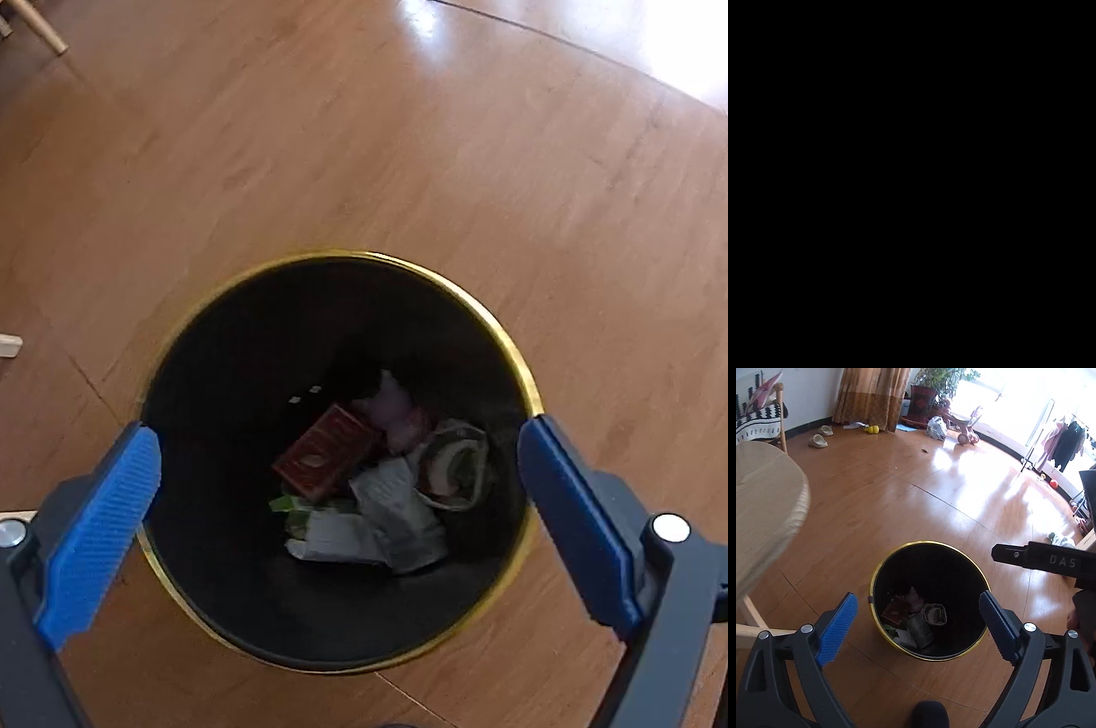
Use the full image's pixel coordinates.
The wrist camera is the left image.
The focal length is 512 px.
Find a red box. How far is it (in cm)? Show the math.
Position in the image: (327, 455)
Opposite edges: (304, 431), (350, 475)
Size in the image = sqrt((350 - 304)^2 + (475 - 431)^2) = 64 px
Actual size ≈ 5.7 cm
Distance = focal length * actual size / size in the image = 512 * 5.7 / 64 = 45.6 cm
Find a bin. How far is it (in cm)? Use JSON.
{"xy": [207, 330], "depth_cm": 32.3}
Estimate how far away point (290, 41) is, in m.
0.792
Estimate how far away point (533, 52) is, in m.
0.643
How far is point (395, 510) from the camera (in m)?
0.412
